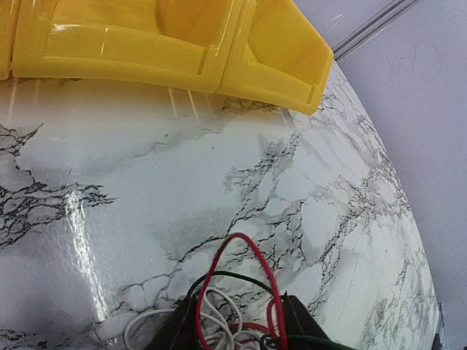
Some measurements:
Right now, the yellow plastic three-compartment bin @ x=236, y=45 is 145 millimeters from the gripper tips.
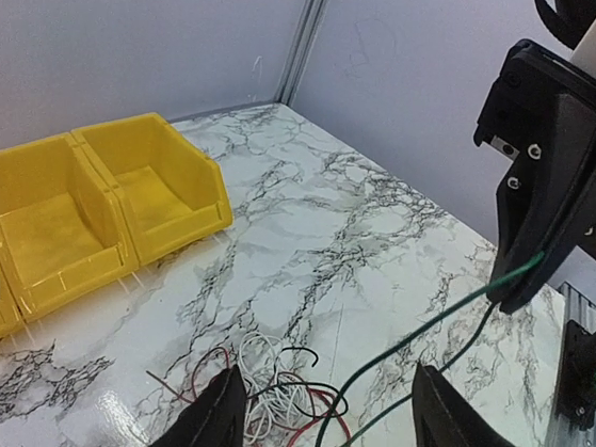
Right now, the yellow bin @ x=167, y=186 is 401 millimeters from the gripper tips.
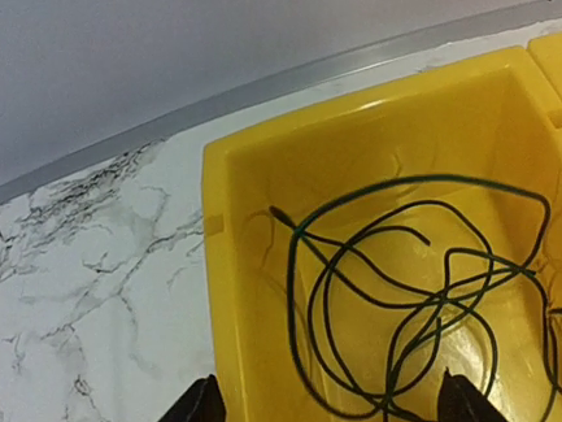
Right now, the yellow tray @ x=487, y=117 is 110 millimeters from the gripper tips.
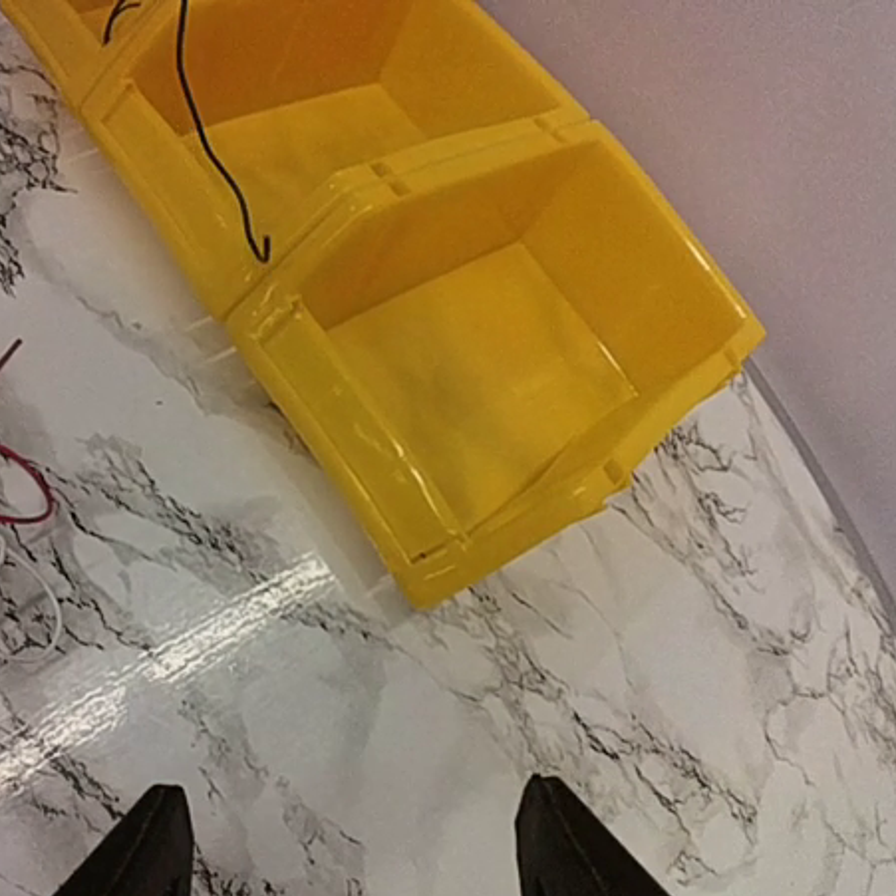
Right now, the yellow plastic three-compartment bin @ x=483, y=316 is 244 millimeters from the gripper tips.
